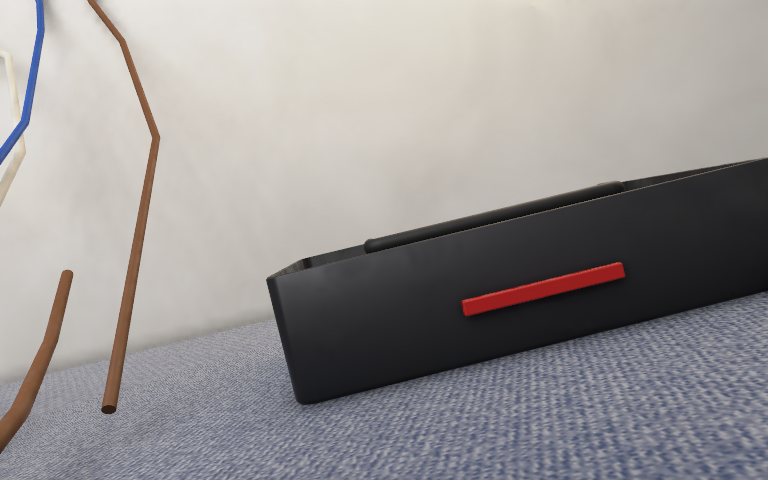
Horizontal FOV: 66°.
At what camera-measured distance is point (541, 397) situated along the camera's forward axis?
1.452ft

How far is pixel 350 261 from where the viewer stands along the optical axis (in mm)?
562

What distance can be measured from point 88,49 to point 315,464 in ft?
4.064

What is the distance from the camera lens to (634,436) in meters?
0.344

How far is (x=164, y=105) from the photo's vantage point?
132.7 centimetres

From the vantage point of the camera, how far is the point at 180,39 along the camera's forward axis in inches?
52.15

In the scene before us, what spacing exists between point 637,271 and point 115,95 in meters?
1.191

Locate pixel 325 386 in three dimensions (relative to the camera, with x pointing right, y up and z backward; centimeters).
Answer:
(-5.6, -14.1, -56.4)

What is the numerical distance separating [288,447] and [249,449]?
4.0 cm

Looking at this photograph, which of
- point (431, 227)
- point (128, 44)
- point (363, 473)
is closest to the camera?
point (363, 473)

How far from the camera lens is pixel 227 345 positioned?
1.088m

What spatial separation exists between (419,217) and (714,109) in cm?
74.0

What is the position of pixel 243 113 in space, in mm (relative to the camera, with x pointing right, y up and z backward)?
(-320, 288, -1334)

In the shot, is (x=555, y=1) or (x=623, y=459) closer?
(x=623, y=459)

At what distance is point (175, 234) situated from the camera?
1334mm

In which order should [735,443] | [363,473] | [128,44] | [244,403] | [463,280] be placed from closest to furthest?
[735,443]
[363,473]
[463,280]
[244,403]
[128,44]

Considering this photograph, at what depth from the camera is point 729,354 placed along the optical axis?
0.438 m

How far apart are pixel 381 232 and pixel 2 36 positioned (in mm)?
954

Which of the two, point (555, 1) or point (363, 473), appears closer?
point (363, 473)

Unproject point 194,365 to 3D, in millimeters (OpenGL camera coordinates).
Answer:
(-309, -205, -956)

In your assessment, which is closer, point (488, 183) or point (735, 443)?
point (735, 443)

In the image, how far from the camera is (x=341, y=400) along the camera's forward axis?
1.837 ft

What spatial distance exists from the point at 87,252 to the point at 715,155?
1.471 m
